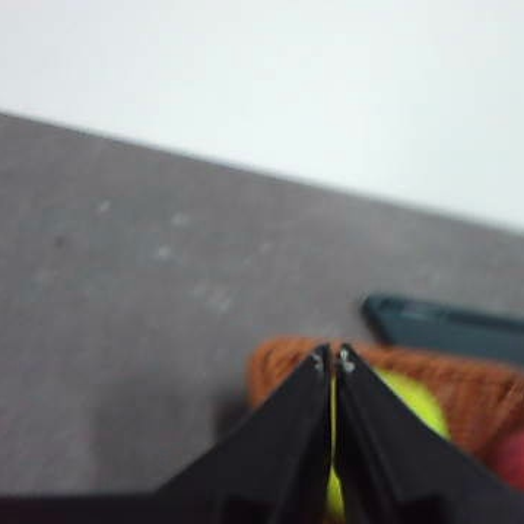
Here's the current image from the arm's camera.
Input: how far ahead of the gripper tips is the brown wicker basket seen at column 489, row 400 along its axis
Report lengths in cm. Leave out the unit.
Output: 22.1
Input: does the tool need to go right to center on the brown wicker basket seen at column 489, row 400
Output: Yep.
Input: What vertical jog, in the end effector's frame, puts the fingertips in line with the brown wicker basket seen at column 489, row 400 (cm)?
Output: 16.1 down
